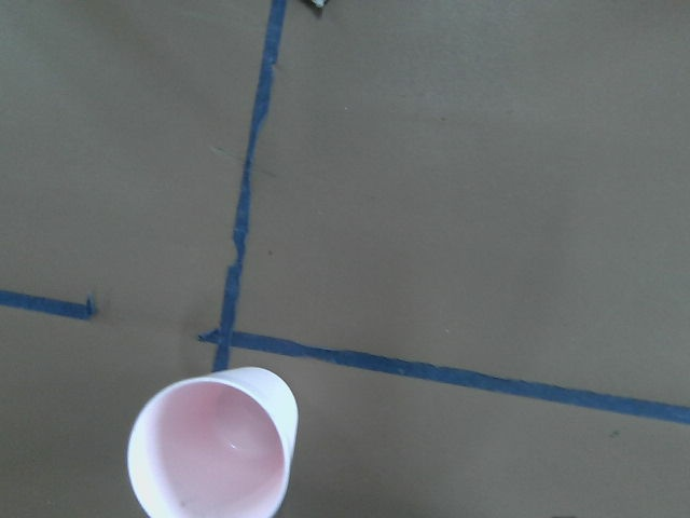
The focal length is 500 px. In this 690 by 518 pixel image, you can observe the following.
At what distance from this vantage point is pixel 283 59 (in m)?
0.320

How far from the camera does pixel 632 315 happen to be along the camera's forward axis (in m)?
0.297

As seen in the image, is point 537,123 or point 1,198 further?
point 1,198

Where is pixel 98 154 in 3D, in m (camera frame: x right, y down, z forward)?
(-0.163, -0.067, 0.328)

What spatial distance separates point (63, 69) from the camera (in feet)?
1.090

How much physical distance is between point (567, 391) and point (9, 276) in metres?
0.363

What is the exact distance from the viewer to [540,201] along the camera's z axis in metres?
0.304

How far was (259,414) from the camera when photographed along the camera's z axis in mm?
304

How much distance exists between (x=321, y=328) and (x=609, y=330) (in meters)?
0.173

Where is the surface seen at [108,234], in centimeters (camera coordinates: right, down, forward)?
(-15.5, -1.5, 32.5)

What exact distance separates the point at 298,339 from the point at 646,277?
0.213m

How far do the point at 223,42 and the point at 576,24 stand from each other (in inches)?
8.75

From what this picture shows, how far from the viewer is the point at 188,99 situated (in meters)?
0.324

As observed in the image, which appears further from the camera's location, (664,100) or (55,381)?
(55,381)

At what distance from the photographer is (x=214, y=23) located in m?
0.325

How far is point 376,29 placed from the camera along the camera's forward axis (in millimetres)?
316

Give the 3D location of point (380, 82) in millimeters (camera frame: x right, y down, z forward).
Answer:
(21, -110, 315)

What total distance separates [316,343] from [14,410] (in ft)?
0.672

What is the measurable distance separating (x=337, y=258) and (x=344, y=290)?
0.068ft

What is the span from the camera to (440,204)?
1.013 feet
